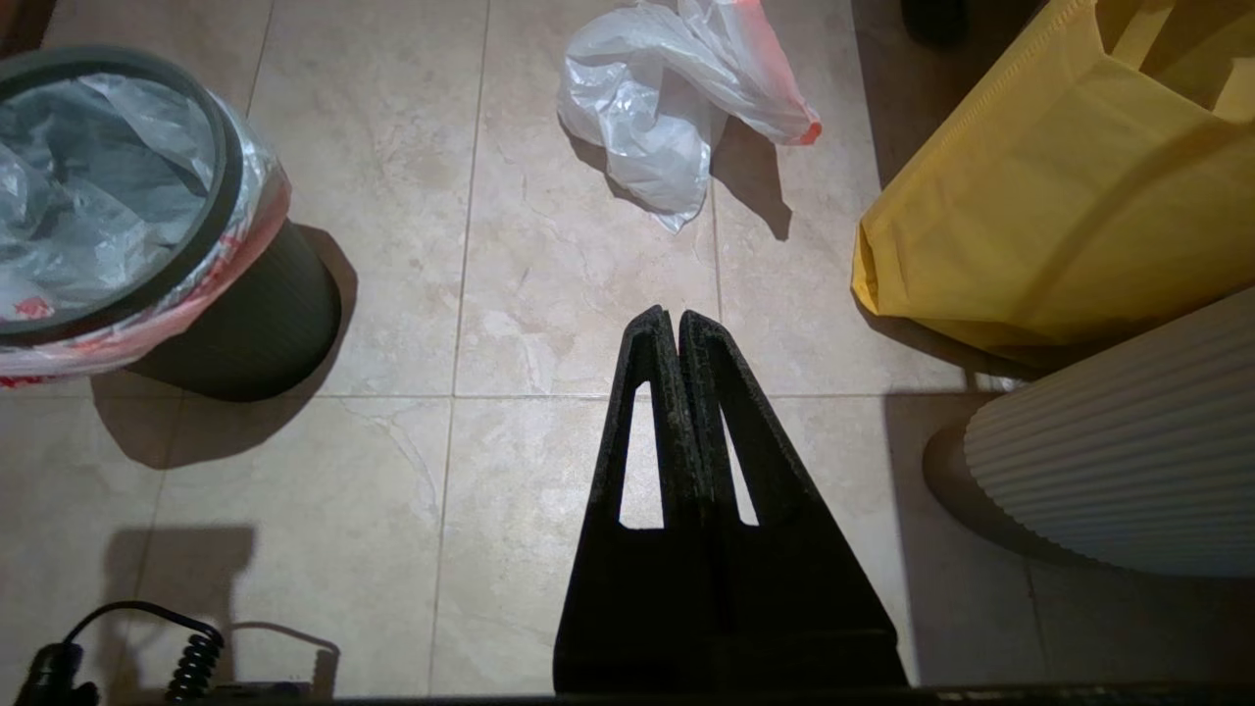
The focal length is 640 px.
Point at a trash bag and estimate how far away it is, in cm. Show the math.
Pixel: (669, 70)
Opposite edges: (604, 146), (774, 34)
Size in the image = sqrt((774 - 604)^2 + (146 - 34)^2) = 204 px
Actual size ≈ 20.7 cm
Depth = focal length * actual size / size in the image = 640 * 20.7 / 204 = 64.9 cm
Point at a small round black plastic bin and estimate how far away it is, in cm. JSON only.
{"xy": [250, 349], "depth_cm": 60.7}
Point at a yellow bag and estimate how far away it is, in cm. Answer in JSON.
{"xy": [1056, 231], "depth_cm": 50.2}
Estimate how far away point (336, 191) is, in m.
0.786
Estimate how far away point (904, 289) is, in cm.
65.2
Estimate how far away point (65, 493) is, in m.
0.668
